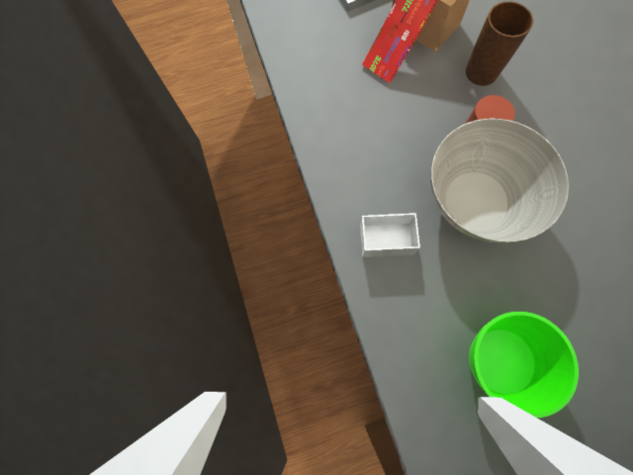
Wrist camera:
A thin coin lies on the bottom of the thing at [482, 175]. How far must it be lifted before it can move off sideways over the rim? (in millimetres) 73 mm.
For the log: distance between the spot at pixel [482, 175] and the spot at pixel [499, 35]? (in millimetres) 172 mm.
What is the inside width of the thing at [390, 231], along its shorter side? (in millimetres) 41 mm.
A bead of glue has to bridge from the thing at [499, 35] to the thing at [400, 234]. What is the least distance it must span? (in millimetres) 236 mm.
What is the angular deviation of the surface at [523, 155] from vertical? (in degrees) 26 degrees.
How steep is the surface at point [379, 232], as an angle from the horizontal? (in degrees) 0 degrees.
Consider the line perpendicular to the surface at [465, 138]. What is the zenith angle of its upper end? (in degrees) 69 degrees.
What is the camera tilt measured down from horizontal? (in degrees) 74 degrees.
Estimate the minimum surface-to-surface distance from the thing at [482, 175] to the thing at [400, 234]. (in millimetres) 26 mm.
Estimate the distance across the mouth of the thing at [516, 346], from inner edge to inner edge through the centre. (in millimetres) 99 mm.
